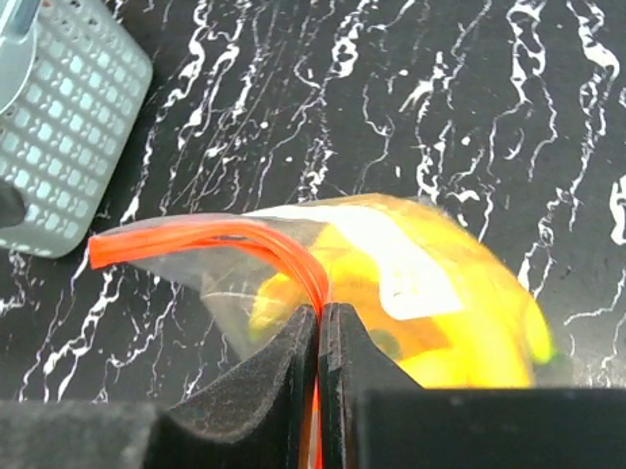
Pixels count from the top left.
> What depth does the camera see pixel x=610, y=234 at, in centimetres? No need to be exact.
Looks like 36 centimetres.
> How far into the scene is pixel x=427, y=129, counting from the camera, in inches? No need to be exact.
17 inches, roughly.
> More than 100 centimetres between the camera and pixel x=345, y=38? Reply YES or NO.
NO
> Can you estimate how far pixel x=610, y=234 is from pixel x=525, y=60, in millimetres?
It's about 162 millimetres.
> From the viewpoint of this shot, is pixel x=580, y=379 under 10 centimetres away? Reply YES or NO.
NO
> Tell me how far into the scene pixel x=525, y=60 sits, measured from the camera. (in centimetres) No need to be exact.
That's 43 centimetres.
